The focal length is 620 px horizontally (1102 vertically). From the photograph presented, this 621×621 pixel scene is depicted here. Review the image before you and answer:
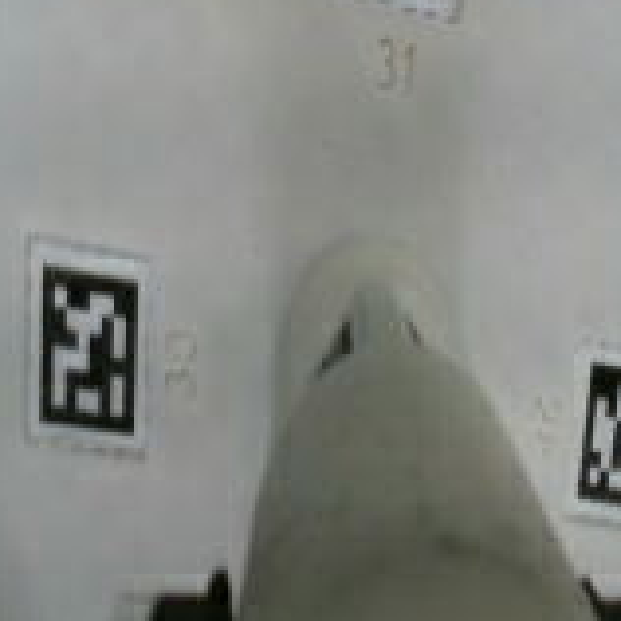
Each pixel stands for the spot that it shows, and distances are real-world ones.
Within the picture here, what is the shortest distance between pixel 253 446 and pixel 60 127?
0.188 ft

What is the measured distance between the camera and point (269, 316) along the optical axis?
0.473 feet

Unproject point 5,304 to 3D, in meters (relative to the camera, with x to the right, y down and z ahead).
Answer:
(-0.067, -0.001, 0.144)

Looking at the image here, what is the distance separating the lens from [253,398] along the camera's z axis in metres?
0.147

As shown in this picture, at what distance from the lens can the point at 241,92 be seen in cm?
13.7

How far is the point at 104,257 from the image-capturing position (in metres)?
0.142

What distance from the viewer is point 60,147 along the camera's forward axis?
13.9 centimetres

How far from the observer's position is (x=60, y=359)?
0.145 m

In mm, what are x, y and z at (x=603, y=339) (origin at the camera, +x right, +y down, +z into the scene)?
(71, 4, 145)

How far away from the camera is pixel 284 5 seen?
0.442 ft

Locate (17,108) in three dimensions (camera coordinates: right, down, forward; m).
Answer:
(-0.062, -0.024, 0.138)

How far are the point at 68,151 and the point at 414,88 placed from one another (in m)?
0.076

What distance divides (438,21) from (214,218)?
5.5 cm

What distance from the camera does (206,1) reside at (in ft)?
0.442

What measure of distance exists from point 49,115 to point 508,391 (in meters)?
0.109

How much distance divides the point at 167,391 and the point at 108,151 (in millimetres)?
33

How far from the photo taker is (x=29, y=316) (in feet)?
0.472

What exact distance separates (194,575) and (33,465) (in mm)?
39
